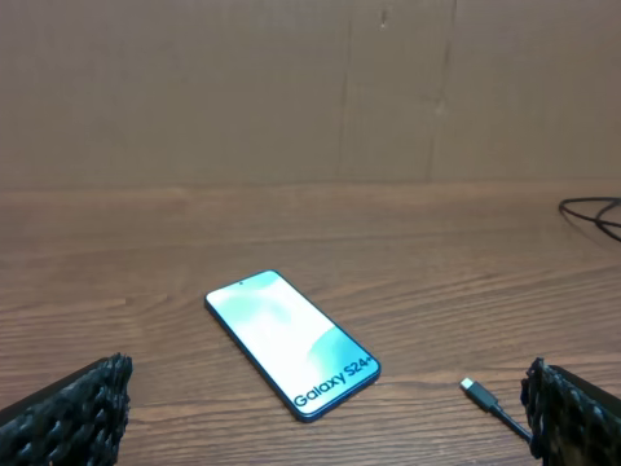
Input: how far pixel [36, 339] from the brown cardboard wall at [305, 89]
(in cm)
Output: about 41.2 cm
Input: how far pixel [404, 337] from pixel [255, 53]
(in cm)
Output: about 39.2 cm
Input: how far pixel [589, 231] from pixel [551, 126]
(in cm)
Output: about 20.4 cm
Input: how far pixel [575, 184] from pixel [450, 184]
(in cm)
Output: about 22.2 cm
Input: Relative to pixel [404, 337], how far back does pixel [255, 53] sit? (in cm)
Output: about 18.3 cm
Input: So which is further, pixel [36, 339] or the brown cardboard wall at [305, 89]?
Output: the brown cardboard wall at [305, 89]
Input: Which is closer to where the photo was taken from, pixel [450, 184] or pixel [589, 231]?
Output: pixel [589, 231]
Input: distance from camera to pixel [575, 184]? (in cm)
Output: about 67.0 cm
